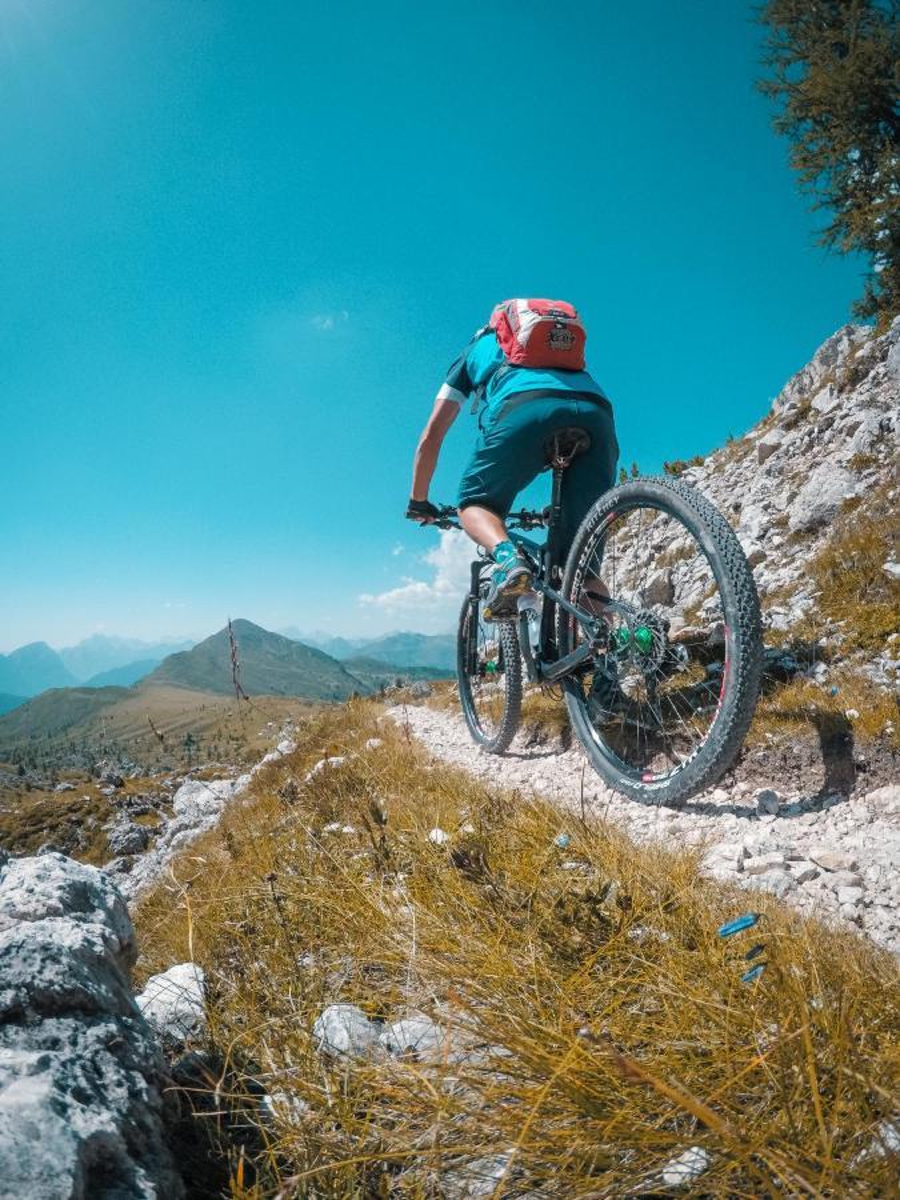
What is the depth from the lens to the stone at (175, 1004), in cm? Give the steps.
Edges: (173, 966), (173, 1046)
Actual size parallel to the image plane ≈ 25.6 cm
Size in pixels = 1046 − 966 = 80 px
Focal length ≈ 570 px
Distance from the camera = focal length × actual size ÷ size in pixels = 570 × 25.6 ÷ 80 = 182.4 cm
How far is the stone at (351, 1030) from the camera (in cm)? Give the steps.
Edges: (313, 1030), (380, 1030)
Actual size parallel to the image plane ≈ 19.0 cm
Size in pixels = 380 − 313 = 67 px
Distance from the camera = focal length × actual size ÷ size in pixels = 570 × 19.0 ÷ 67 = 161.6 cm
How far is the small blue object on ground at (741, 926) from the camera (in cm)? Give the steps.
Edges: (717, 935), (759, 915)
Actual size parallel to the image plane ≈ 12.0 cm
Size in pixels = √((759 − 717)² + (935 − 915)²) = 47 px
Distance from the camera = focal length × actual size ÷ size in pixels = 570 × 12.0 ÷ 47 = 145.5 cm
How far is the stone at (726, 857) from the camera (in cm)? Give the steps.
Edges: (703, 859), (744, 859)
Actual size parallel to the image plane ≈ 20.1 cm
Size in pixels = 744 − 703 = 41 px
Distance from the camera = focal length × actual size ÷ size in pixels = 570 × 20.1 ÷ 41 = 279.4 cm
